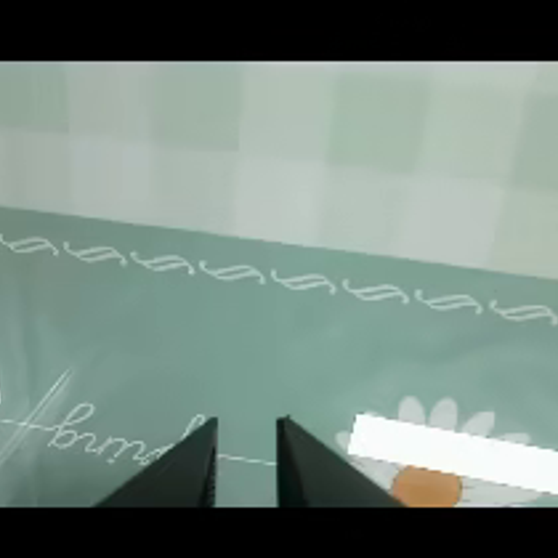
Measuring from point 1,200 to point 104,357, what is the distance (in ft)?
0.33

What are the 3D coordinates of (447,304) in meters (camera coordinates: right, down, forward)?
(0.085, 0.013, 0.314)

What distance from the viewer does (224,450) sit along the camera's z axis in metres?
0.36

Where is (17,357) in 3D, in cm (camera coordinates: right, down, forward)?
(-15.4, 4.6, 34.8)

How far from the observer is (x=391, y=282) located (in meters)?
0.31

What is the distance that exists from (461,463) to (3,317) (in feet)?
0.90

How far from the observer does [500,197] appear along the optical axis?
0.957ft

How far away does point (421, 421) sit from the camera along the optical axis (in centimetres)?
34.1

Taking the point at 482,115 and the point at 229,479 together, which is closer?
the point at 482,115

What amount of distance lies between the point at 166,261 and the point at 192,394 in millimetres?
81

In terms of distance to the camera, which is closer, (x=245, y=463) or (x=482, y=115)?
(x=482, y=115)

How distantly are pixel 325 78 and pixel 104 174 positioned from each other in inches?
4.55

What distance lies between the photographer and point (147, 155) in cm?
29.7

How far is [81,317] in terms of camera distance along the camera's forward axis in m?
0.34

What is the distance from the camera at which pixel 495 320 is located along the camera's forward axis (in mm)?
315

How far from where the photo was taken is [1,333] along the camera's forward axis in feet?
1.13

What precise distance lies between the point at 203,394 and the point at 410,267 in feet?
0.45

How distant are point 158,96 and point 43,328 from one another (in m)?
0.15

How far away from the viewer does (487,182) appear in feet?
0.95

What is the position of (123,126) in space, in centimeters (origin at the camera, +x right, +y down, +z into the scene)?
(-7.4, -7.3, 29.2)
